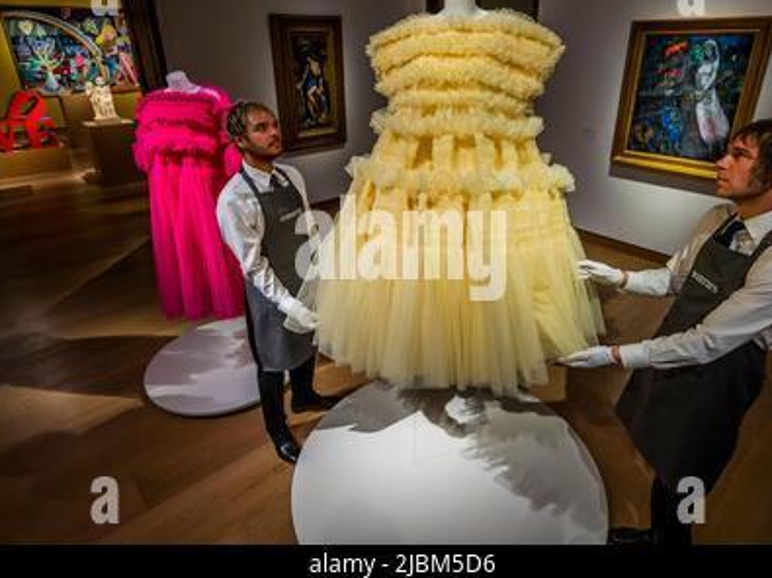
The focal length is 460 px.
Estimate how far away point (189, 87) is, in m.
2.517
